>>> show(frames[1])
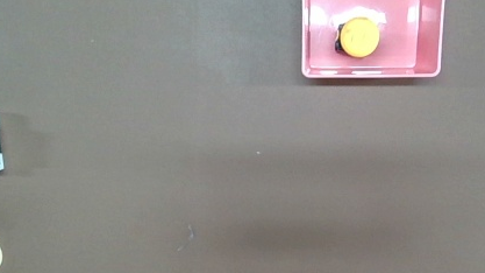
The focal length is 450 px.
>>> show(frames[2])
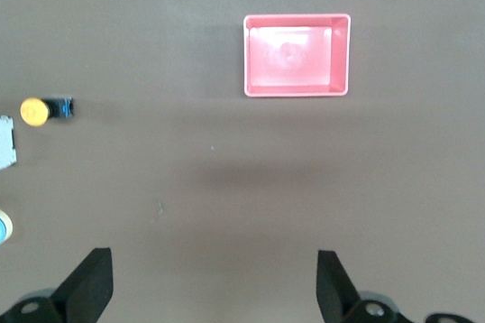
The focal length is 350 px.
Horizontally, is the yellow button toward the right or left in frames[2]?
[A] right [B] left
B

